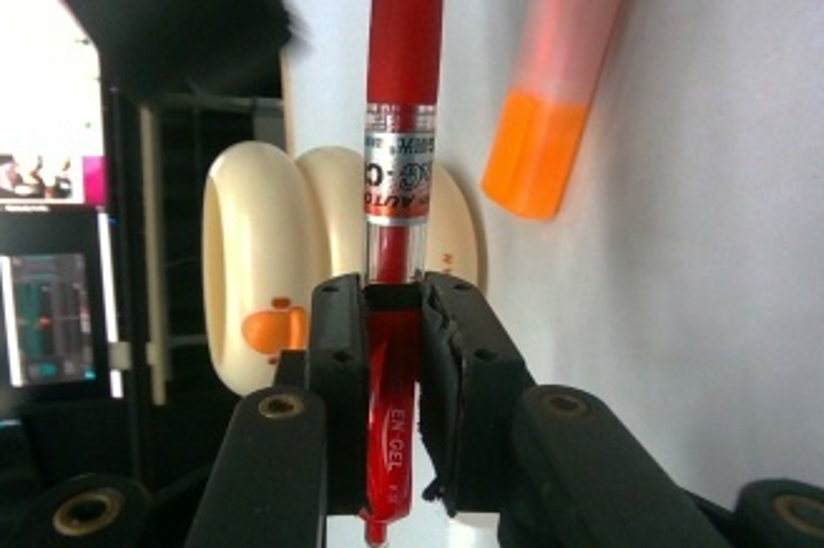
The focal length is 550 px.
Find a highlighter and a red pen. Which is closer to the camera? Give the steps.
Highlighter: pixel (571, 23), depth ≈ 14.8 cm
Red pen: pixel (395, 247), depth ≈ 9.5 cm
Compare the depths: 9.5 < 14.8
Closer to the camera: red pen
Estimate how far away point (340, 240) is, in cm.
19.1
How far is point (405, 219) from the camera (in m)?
0.092
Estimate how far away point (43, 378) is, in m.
1.547
